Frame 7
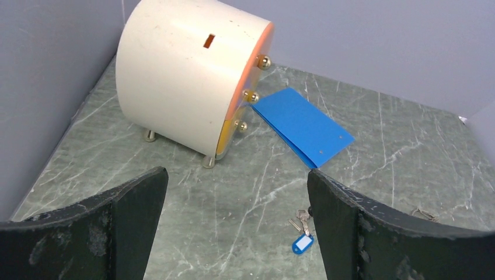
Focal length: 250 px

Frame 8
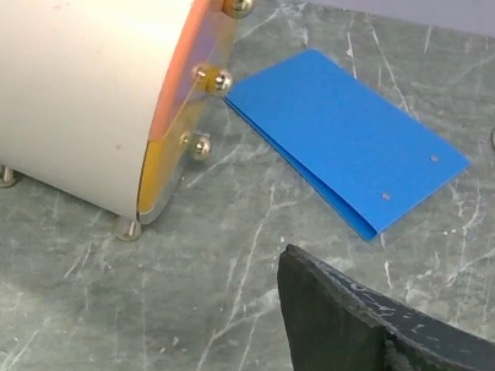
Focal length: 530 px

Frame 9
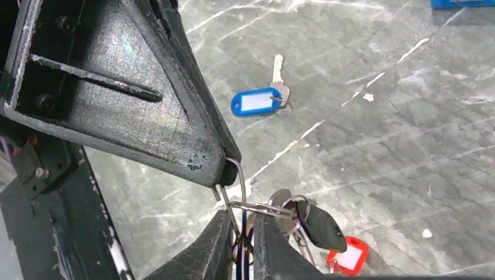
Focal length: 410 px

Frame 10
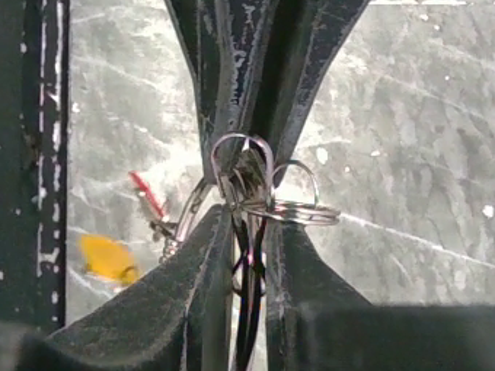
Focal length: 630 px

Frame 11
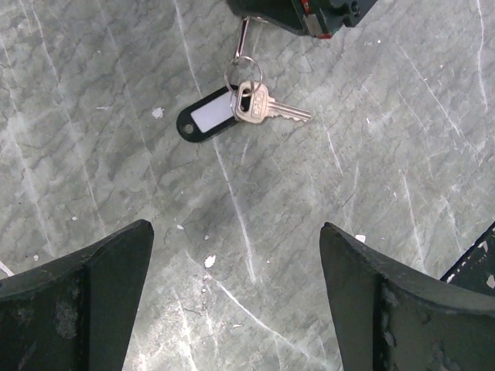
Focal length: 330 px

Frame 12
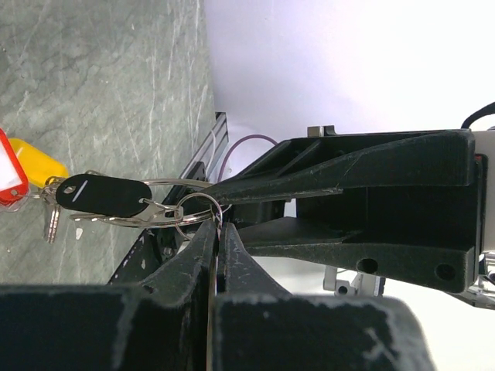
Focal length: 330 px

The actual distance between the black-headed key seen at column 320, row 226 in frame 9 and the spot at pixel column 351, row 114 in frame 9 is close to 16.0 centimetres.
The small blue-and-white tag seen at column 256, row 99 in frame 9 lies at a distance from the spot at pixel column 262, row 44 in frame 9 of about 5.8 centimetres.
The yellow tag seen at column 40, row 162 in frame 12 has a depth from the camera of 21.6 centimetres.
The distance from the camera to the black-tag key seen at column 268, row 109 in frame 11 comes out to 21.2 centimetres.
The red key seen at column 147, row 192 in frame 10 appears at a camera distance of 33.2 centimetres.
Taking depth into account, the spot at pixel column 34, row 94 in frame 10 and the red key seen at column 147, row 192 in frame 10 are 7.9 centimetres apart.
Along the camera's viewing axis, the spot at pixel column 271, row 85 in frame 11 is 21.3 centimetres out.
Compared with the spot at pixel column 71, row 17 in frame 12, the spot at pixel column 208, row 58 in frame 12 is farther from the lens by 34.4 centimetres.
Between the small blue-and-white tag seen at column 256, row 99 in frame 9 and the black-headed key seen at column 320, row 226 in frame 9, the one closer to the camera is the black-headed key.
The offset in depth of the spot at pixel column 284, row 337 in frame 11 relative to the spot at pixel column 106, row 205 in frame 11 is 3.3 centimetres.
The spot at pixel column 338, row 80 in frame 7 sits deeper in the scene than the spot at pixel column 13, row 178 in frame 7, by 43.8 centimetres.
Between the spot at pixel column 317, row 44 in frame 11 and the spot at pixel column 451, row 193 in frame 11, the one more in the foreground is the spot at pixel column 317, row 44 in frame 11.
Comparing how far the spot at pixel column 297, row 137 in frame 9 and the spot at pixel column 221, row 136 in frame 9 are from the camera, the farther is the spot at pixel column 297, row 137 in frame 9.
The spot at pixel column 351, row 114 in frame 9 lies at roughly 31.7 centimetres from the camera.
